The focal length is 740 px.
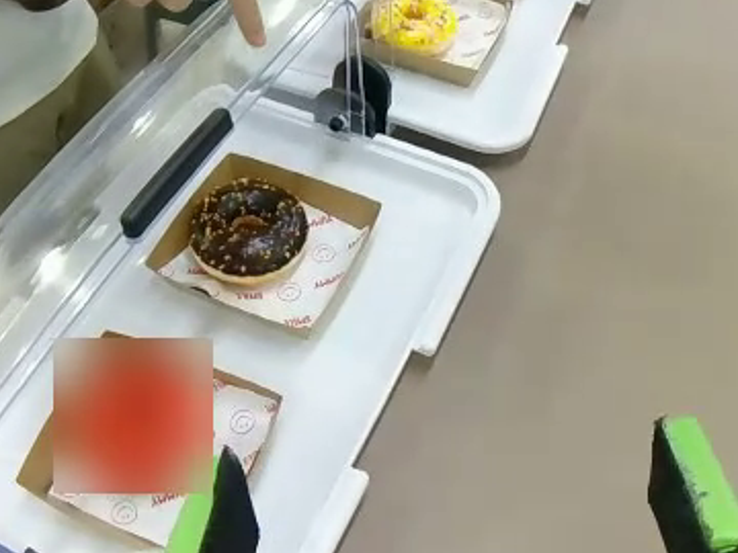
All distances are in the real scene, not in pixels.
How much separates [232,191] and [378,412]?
0.21m

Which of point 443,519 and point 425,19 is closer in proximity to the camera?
point 443,519

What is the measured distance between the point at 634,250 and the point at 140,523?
1.451 feet

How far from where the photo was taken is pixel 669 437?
0.416 ft

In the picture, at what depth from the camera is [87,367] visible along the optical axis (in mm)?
491

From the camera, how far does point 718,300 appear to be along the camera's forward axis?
57.6 centimetres

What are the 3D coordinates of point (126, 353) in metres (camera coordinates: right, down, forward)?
(-0.170, 0.055, 0.500)

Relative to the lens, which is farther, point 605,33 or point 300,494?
point 605,33

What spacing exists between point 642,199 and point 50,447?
0.53 metres

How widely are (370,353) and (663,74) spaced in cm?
46.3

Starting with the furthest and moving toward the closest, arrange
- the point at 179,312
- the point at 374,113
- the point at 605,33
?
the point at 605,33
the point at 374,113
the point at 179,312

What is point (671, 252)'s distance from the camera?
1.977ft

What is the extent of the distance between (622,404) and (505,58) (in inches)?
15.02

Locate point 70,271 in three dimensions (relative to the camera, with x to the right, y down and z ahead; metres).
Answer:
(-0.151, -0.001, 0.355)

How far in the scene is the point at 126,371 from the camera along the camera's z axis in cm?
49.0

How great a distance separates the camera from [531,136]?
648mm

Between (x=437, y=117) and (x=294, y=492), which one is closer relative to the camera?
(x=294, y=492)

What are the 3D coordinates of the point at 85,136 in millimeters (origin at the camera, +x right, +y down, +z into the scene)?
(-179, -87, 440)

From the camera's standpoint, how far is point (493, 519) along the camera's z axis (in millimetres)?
475

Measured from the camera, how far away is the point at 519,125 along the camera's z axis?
0.65 metres

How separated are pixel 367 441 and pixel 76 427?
197mm

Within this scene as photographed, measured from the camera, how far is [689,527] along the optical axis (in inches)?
4.37

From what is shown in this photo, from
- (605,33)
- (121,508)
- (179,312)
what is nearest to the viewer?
(121,508)
